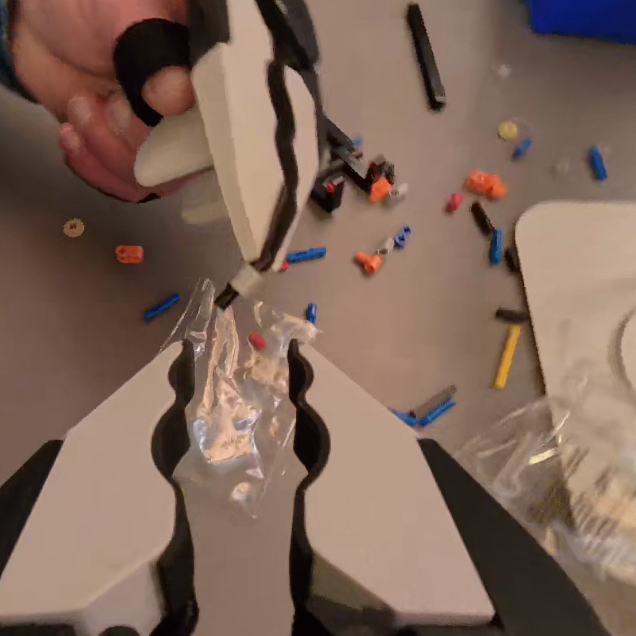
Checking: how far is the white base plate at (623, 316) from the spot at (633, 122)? About 162 millimeters.
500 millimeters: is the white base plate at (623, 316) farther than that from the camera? No.
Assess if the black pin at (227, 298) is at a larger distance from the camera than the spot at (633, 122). No.
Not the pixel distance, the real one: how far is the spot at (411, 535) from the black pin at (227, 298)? About 97 millimeters.
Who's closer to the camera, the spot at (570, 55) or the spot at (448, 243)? The spot at (448, 243).
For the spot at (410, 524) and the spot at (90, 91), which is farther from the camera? The spot at (90, 91).
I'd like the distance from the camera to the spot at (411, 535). About 73 millimeters.
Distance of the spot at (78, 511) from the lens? About 67 millimeters.
